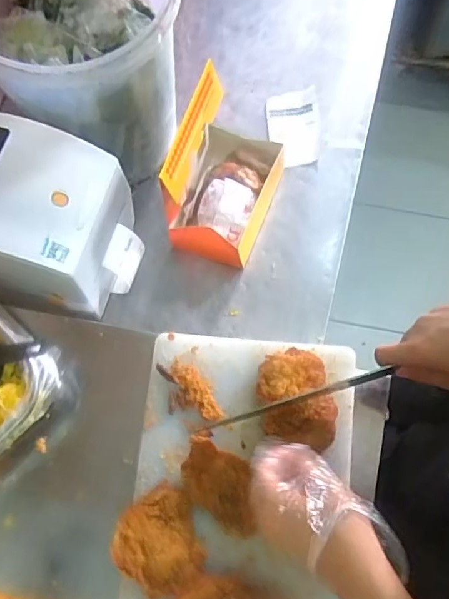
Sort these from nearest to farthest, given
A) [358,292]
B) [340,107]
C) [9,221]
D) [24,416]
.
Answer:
1. [24,416]
2. [9,221]
3. [340,107]
4. [358,292]

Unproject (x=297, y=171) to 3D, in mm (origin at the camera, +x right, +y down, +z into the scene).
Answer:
(109, -181, 779)

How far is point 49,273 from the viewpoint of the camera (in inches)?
22.64

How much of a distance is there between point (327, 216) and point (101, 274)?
338 millimetres

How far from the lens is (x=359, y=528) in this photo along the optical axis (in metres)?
0.358

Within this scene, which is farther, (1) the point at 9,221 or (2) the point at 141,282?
(2) the point at 141,282

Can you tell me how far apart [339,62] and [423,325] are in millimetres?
549

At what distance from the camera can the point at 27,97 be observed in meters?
0.618

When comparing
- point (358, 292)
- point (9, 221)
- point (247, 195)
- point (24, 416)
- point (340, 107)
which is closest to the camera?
point (24, 416)

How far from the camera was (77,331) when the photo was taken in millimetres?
609

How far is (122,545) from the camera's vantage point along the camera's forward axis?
0.486 meters

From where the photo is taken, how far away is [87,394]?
23.06 inches

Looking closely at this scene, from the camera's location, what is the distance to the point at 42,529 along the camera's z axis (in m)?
0.527

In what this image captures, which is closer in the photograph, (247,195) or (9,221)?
(9,221)

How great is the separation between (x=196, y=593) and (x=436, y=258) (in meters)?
1.376

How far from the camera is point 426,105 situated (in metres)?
1.665

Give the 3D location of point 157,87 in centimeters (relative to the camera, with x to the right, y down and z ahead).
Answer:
(-8.1, -25.2, 67.5)

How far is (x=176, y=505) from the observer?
509 millimetres

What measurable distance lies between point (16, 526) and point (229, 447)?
0.820 ft

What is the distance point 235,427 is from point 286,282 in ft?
0.812

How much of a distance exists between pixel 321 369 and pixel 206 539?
220mm

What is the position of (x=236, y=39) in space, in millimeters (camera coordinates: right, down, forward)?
(21, -405, 889)

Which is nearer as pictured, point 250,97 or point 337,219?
point 337,219
